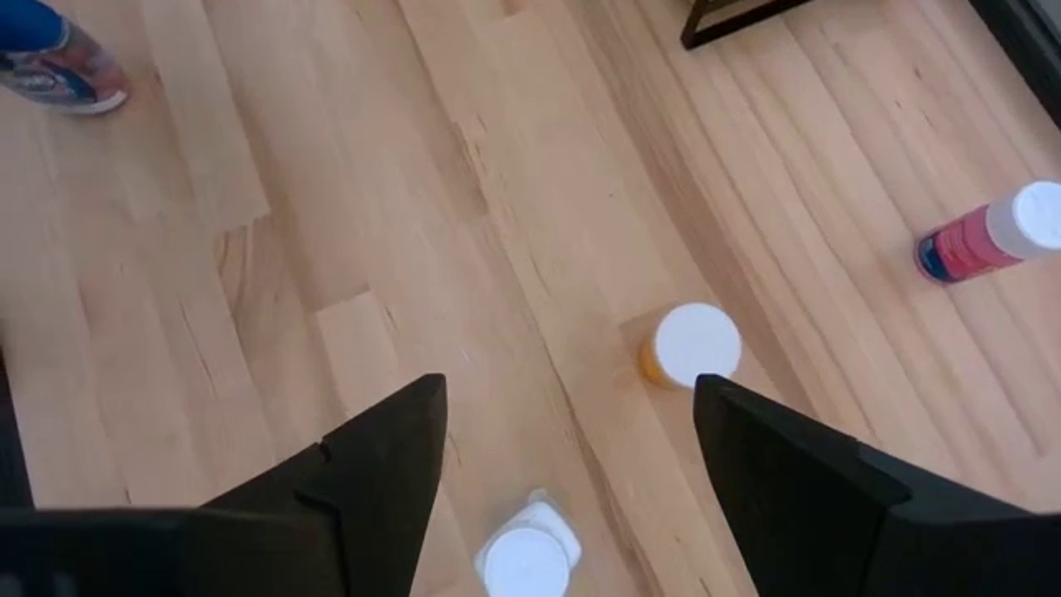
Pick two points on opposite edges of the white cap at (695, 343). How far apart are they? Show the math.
True size: about 4.5 cm
Opposite edges: (656, 357), (736, 330)
Size in pixels = sqrt((736 - 656)^2 + (357 - 330)^2) = 84 px
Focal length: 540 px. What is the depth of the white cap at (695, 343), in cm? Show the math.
Distance from the camera = focal length * true size / size in pixels = 540 * 4.5 / 84 = 28.9 cm
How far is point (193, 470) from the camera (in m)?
0.34
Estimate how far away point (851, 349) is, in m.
0.35
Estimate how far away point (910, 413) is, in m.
0.34
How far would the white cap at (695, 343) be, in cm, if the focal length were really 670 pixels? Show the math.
Distance from the camera = focal length * true size / size in pixels = 670 * 4.5 / 84 = 35.9 cm
